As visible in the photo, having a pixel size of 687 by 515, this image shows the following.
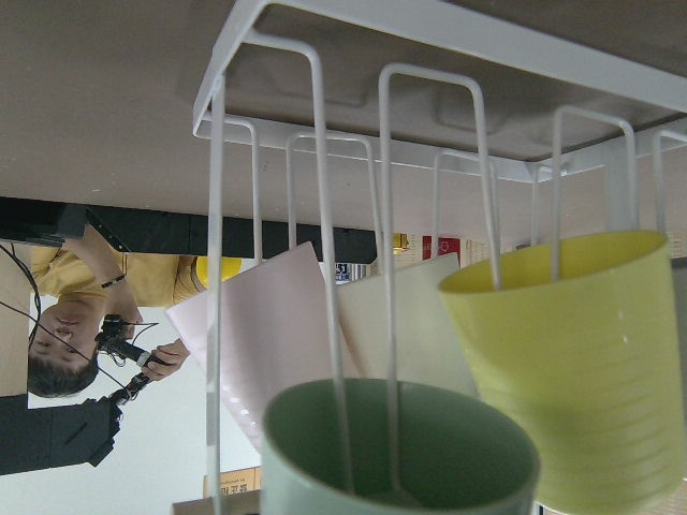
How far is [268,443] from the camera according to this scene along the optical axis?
5.29 inches

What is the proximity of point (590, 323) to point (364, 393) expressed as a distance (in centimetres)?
7.7

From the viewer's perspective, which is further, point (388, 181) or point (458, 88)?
point (458, 88)

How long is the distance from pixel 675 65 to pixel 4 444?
1.179m

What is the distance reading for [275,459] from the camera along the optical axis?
12.7cm

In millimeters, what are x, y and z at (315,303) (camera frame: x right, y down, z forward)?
(-13, 19, 218)

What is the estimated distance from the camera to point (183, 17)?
6.45 inches

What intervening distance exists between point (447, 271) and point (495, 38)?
0.362ft

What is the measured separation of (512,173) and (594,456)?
21.4cm

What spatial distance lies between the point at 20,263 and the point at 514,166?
3.246 feet

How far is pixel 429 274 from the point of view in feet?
0.762

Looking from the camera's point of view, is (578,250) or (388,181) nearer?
(388,181)

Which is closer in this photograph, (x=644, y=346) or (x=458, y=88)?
(x=644, y=346)

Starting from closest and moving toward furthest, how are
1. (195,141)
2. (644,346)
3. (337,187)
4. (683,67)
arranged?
(644,346) → (683,67) → (195,141) → (337,187)

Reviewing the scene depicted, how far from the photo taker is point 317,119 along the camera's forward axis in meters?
0.162

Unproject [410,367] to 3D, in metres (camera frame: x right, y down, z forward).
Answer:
(0.030, 0.048, 0.225)

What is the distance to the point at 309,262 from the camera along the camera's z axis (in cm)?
22.4

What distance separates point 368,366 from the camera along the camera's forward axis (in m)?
0.211

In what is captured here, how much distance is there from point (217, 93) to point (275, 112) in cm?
6.7

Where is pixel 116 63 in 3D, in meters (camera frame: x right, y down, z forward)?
(-0.090, -0.078, 0.197)

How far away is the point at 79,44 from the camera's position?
18.2cm

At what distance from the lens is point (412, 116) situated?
252 mm

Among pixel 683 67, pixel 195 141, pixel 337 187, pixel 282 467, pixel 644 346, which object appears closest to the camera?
pixel 282 467
